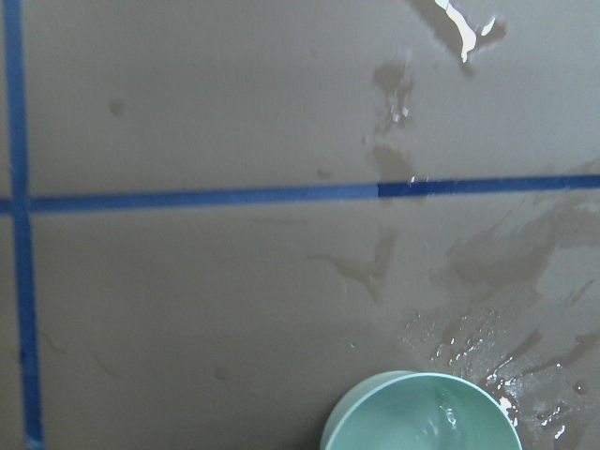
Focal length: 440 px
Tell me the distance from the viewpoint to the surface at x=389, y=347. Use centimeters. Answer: 27.7
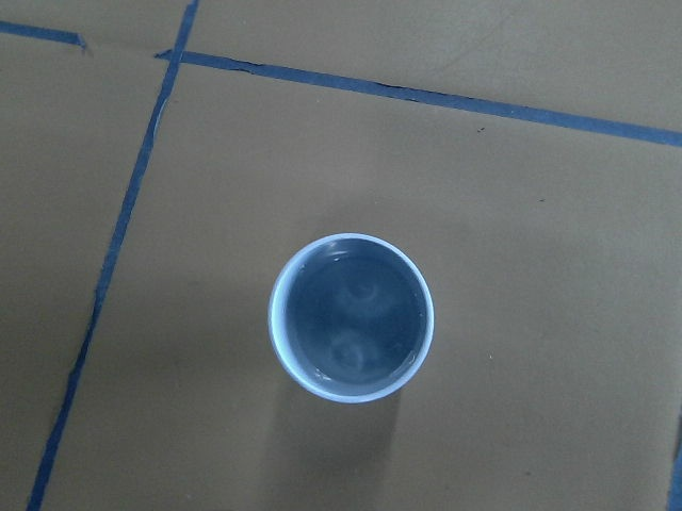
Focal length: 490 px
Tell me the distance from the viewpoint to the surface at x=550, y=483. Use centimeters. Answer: 30.6
